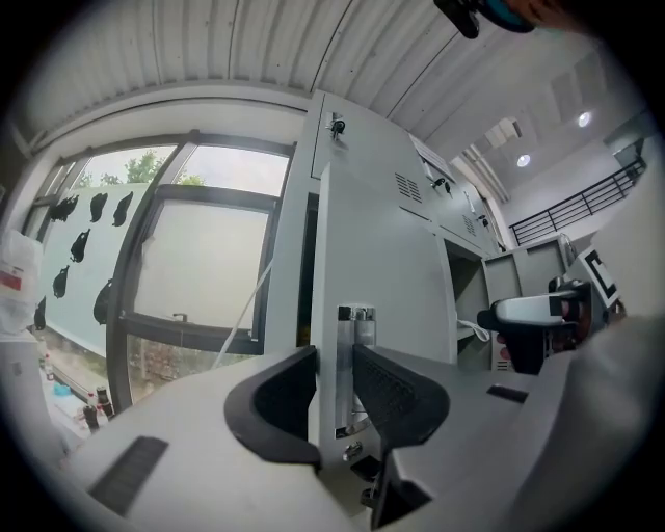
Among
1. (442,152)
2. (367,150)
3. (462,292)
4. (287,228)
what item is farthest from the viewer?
(442,152)

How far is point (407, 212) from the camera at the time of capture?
0.265m

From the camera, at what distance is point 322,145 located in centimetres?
23.9

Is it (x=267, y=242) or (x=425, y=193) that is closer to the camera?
(x=425, y=193)

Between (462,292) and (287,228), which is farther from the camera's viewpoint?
(462,292)

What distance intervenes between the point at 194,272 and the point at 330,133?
938mm

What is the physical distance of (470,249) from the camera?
35.1 cm

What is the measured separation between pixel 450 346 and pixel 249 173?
144.6 cm

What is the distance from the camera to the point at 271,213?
0.989 m

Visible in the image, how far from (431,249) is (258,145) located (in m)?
1.545

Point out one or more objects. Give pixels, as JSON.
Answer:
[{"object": "bright latch strip", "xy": [348, 344]}]

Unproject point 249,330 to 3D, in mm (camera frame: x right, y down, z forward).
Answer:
(-444, 353, 775)

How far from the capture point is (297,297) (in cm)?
15.4

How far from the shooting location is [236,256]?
2.762 feet

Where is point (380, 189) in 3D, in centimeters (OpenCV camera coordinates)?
(8.9, -13.8, 25.7)

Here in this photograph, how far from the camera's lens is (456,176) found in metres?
0.519

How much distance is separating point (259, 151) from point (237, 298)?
4.037 feet

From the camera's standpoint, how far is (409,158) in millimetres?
361
